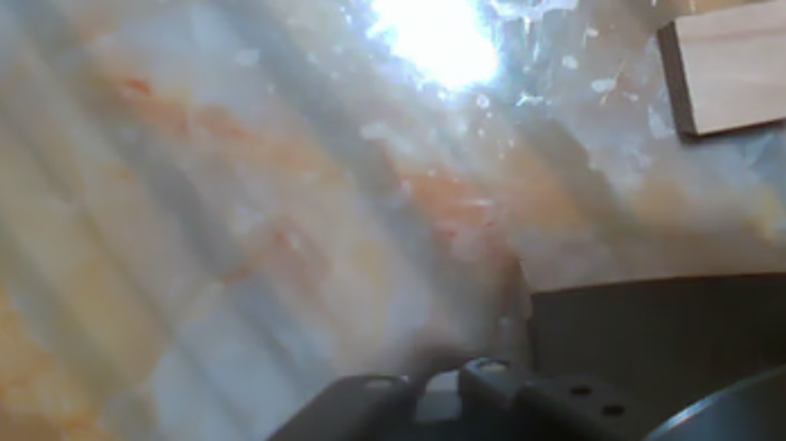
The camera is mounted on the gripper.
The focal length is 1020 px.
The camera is 28cm above the tabletop.
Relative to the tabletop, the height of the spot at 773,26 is 3cm.
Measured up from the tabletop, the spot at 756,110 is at 3cm.
